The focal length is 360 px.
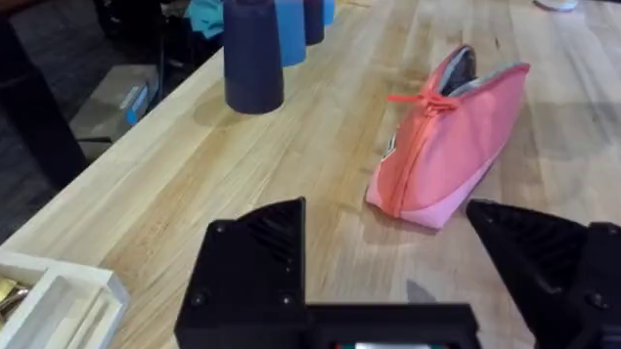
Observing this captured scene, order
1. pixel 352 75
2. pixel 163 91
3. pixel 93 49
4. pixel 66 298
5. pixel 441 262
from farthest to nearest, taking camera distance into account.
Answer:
1. pixel 93 49
2. pixel 163 91
3. pixel 352 75
4. pixel 441 262
5. pixel 66 298

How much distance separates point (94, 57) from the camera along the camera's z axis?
2211mm

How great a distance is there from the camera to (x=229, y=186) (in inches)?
13.92

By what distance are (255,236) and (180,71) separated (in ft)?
7.336

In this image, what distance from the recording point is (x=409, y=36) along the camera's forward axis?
0.621m

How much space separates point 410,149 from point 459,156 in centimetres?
4.9

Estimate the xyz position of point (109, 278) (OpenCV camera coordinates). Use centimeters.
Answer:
(-13.4, 6.9, 23.4)

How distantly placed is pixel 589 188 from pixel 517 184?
0.254ft

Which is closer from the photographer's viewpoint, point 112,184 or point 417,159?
point 417,159

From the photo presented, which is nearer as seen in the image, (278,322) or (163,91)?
(278,322)

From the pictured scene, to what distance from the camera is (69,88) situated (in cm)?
196.8

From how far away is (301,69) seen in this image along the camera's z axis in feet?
1.714

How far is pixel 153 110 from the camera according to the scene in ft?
1.418

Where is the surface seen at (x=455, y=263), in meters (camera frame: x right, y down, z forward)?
(0.124, 0.076, 0.305)

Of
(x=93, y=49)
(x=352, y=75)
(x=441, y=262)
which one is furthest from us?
(x=93, y=49)

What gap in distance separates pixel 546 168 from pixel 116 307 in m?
0.437

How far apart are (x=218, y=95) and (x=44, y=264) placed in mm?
285

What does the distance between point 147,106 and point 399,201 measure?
5.980 ft

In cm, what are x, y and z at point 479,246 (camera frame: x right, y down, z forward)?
(15.1, 6.5, 31.9)

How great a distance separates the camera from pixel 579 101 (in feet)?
1.649

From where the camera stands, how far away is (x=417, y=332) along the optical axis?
4.07 inches

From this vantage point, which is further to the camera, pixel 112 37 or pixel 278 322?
pixel 112 37

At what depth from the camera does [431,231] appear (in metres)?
0.328
